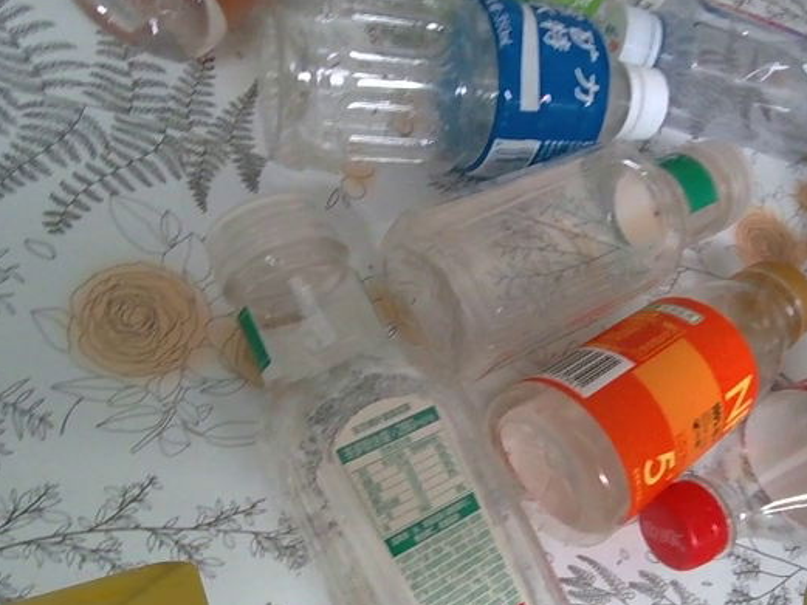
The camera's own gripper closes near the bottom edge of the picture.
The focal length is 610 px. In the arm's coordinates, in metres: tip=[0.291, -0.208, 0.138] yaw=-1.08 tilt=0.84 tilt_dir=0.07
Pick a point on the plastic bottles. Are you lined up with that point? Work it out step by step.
Plastic bottles: pixel (364, 81)
Where the gripper would land, going straight down: (399, 575)
Offset right in the image ≈ -0.016 m
Offset up in the image ≈ 0.146 m
Image right, in the arm's axes = (cos(yaw), sin(yaw)) = (cos(-1.08), sin(-1.08)) = (0.471, -0.882)
Image up, in the arm's axes = (-sin(yaw), cos(yaw)) = (0.882, 0.471)
Move = offset right × image right + offset up × image up = -0.016 × (0.471, -0.882) + 0.146 × (0.882, 0.471) = (0.121, 0.083) m
New position = tip + move = (0.291, -0.208) + (0.121, 0.083) = (0.412, -0.125) m
Length of the move = √(0.121² + 0.083²) = 0.147 m
Lined up (within 0.02 m)? 0.147 ≥ 0.02, so no
